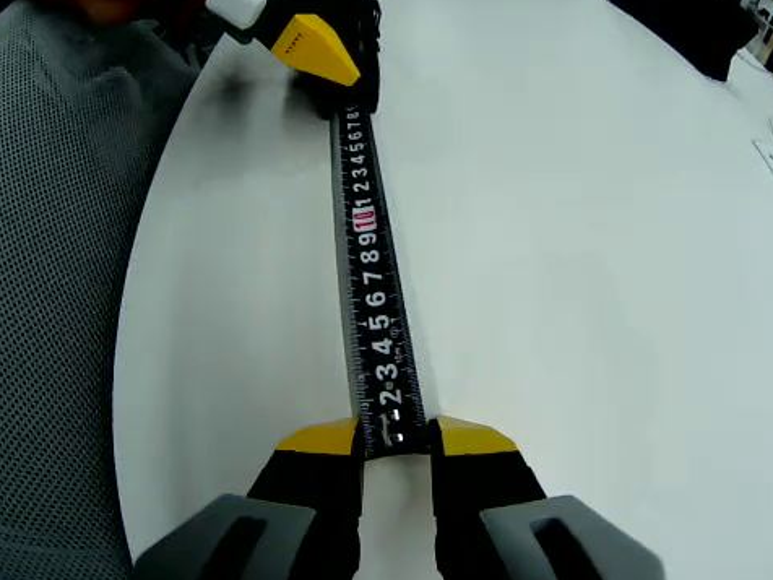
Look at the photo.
the tape measure @ <382, 369> camera distance:
12.2 centimeters
the tape measure @ <382, 369> width across:
2.4 centimeters
